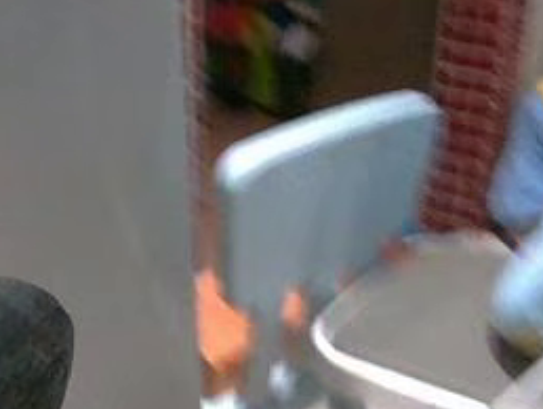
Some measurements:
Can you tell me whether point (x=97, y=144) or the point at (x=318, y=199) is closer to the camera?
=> Should be point (x=97, y=144).
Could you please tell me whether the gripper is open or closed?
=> It can't be clearly told.
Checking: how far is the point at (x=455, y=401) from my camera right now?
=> The depth is 33.3 inches.
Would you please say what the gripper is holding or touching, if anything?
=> Nothing that can be clearly seen.
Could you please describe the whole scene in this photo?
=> The photo is quite blurry and shows an upright pale blue-grey panel with rounded corners beside a grey surface with a white rim. A plain grey surface fills the left side, with a dark rounded shape at the bottom left corner. Red brickwork, some colourful items and orange shapes can be seen further back, and there is something light blue at the right edge.
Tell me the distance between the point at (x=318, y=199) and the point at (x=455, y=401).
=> Straight line: 10.1 inches.
